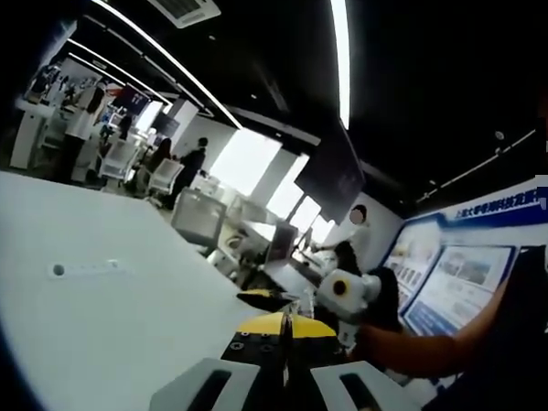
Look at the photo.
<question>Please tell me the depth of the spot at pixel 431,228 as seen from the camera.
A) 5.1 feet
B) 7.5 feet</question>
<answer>B</answer>
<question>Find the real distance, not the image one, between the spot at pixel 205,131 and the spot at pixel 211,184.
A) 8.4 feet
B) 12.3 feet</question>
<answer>A</answer>
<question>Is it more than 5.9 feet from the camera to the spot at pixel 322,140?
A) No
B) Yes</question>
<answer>A</answer>
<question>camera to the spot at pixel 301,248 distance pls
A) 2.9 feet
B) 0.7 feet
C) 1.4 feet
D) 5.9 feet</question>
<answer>D</answer>
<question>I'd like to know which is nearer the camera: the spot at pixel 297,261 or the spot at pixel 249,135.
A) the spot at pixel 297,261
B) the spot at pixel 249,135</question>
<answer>A</answer>
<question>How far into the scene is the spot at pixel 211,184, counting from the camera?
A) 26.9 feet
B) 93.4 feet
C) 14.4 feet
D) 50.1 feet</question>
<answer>C</answer>
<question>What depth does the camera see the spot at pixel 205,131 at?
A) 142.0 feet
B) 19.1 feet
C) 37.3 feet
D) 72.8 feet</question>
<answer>B</answer>
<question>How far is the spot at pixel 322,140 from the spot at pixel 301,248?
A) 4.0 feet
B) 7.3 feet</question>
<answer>A</answer>
